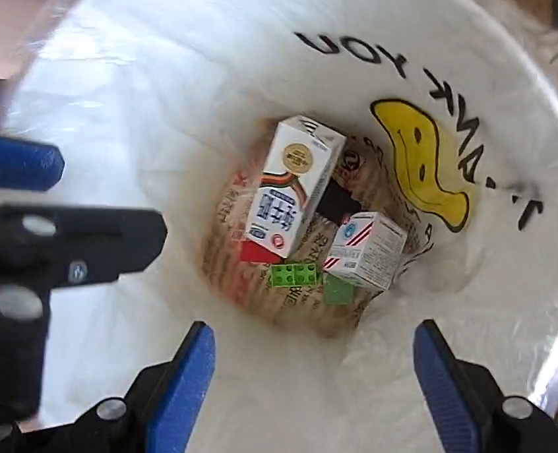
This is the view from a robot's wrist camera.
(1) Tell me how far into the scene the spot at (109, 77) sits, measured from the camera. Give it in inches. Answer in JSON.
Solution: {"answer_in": 7.2}
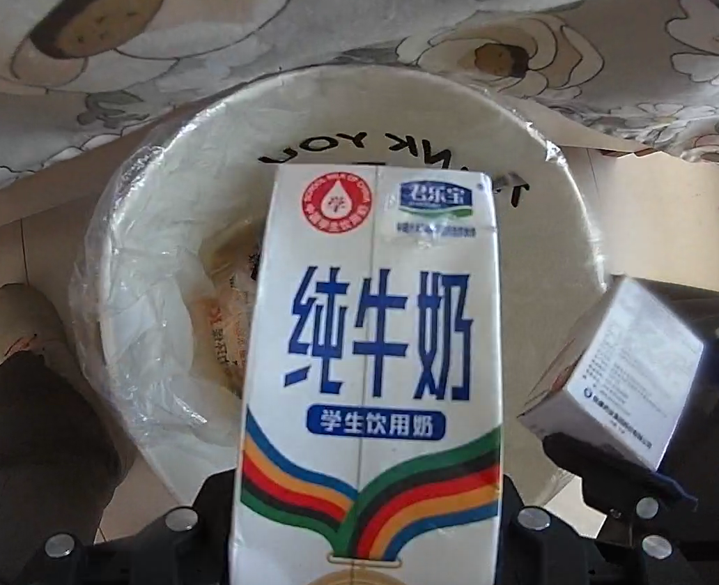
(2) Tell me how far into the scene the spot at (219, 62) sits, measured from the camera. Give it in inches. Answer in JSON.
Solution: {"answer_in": 3.8}
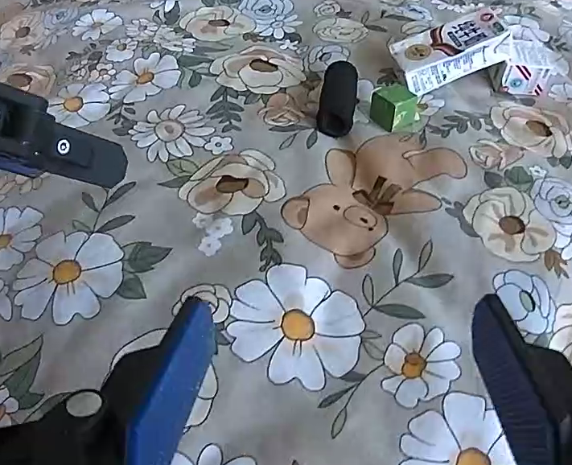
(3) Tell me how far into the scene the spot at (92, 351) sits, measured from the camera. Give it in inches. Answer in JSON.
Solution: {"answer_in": 10.7}
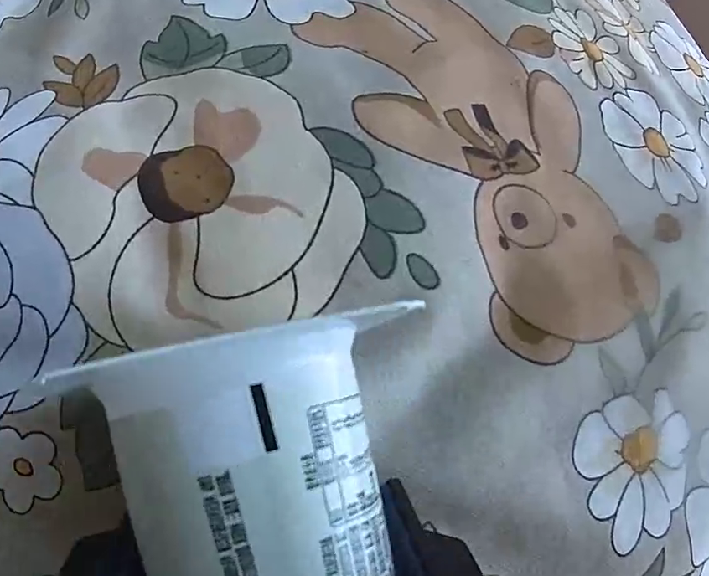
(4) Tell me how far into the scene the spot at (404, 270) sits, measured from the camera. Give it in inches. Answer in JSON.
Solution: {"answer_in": 5.9}
